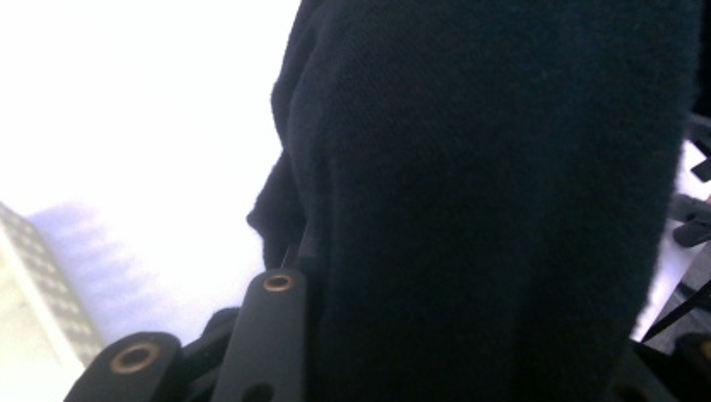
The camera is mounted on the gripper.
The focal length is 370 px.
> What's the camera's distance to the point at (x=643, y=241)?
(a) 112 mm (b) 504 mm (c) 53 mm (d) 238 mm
(c) 53 mm
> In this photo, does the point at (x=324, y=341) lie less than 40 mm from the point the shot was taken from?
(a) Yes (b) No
(b) No
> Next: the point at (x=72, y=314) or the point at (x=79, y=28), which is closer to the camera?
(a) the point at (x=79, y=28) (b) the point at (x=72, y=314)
(b) the point at (x=72, y=314)
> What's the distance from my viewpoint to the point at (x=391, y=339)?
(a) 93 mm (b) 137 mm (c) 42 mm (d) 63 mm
(d) 63 mm
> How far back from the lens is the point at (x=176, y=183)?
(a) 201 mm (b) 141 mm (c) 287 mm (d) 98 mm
(c) 287 mm
